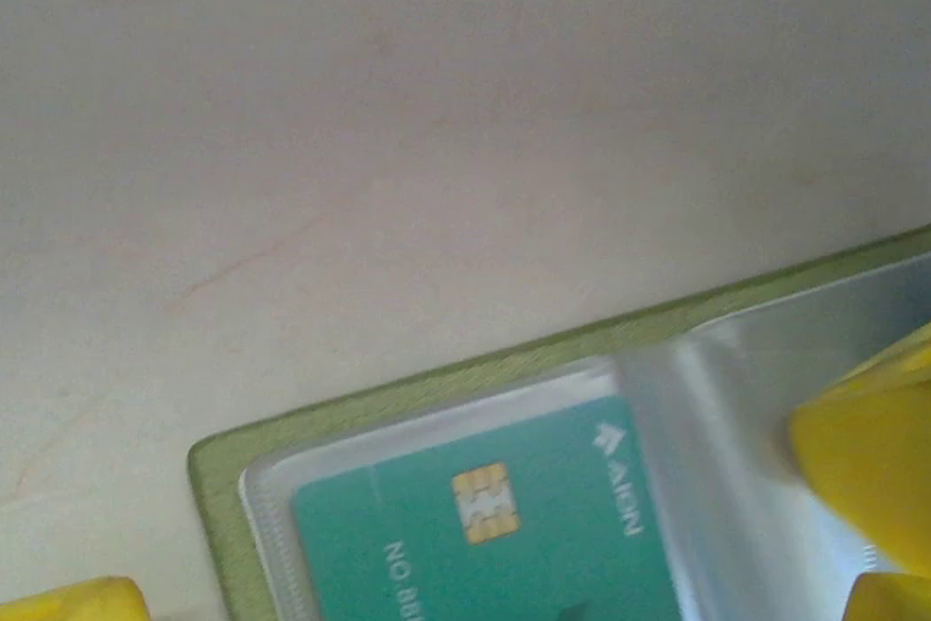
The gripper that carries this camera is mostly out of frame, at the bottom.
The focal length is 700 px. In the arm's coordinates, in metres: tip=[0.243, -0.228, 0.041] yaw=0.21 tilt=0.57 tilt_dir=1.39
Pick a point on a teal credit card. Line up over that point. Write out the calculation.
Teal credit card: at (491, 574)
Spot straight below the gripper: (474, 589)
Gap right in the image ≈ 0.002 m
Gap up in the image ≈ 0.002 m
Image right, in the arm's axes = (cos(yaw), sin(yaw)) = (cos(0.21), sin(0.21)) = (0.978, 0.208)
Image up, in the arm's axes = (-sin(yaw), cos(yaw)) = (-0.208, 0.978)
Move = gap right × image right + gap up × image up = 0.002 × (0.978, 0.208) + 0.002 × (-0.208, 0.978) = (0.002, 0.002) m
Goal = tip + move = (0.243, -0.228) + (0.002, 0.002) = (0.245, -0.226) m
Length of the move = √(0.002² + 0.002²) = 0.003 m
Lined up before the move (within 0.02 m)? 0.003 < 0.02, so yes
